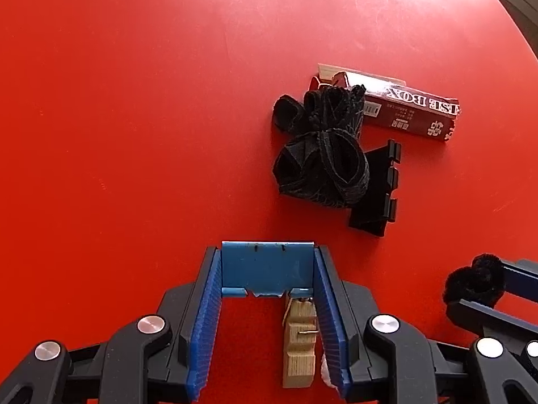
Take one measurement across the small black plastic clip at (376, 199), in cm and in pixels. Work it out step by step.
Actual size ≈ 4.5 cm
Edge pixels: (369, 232), (391, 139)
Size in the image = sqrt((391 - 369)^2 + (232 - 139)^2) = 96 px
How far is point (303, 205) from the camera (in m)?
0.16
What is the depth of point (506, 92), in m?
0.25
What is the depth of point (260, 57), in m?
0.19
